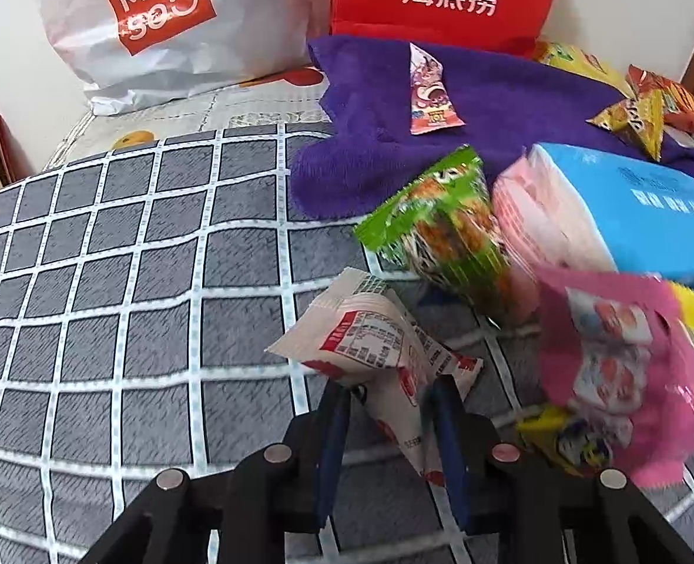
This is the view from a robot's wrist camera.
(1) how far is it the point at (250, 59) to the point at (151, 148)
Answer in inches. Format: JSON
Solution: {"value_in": 5.6}
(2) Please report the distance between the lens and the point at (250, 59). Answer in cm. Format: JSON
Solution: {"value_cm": 28.5}
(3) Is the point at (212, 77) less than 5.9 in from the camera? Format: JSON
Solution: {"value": false}
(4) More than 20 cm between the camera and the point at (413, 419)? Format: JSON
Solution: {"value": false}
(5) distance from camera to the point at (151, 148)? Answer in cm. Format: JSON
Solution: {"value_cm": 21.2}
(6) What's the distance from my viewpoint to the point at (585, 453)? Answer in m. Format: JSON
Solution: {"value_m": 0.095}
